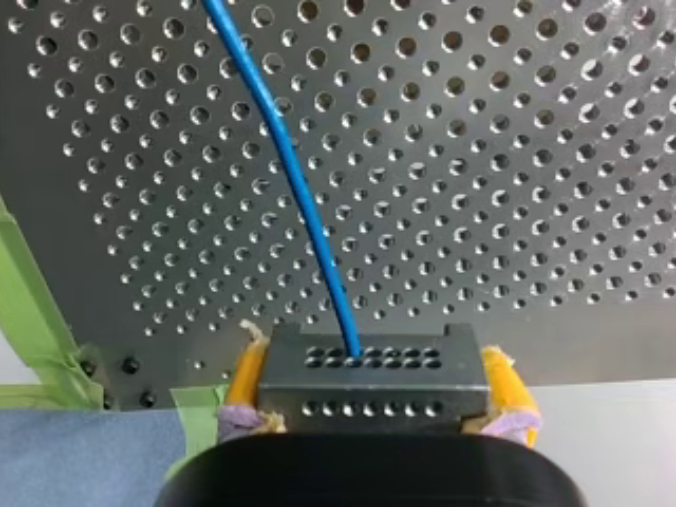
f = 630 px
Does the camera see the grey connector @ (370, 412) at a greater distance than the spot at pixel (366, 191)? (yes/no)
No.

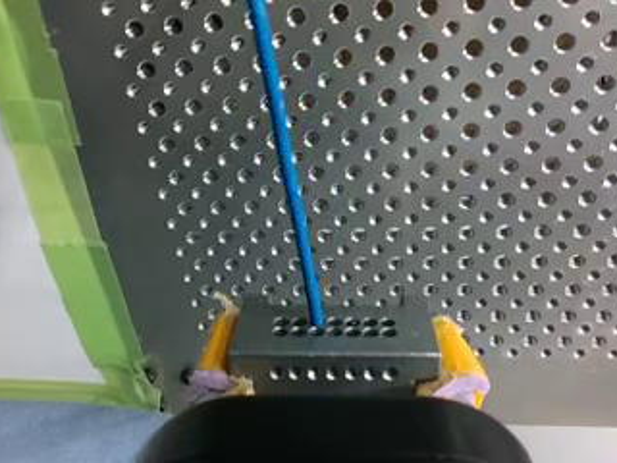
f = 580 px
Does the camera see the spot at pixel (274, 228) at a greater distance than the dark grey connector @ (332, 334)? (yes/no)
Yes.

